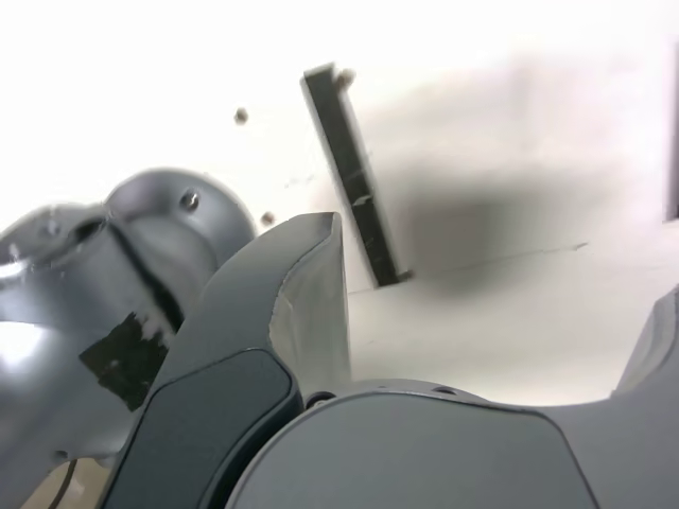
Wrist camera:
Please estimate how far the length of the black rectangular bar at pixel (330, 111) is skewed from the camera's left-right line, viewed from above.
72°

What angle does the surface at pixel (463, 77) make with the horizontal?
0°

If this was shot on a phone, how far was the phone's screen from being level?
31°

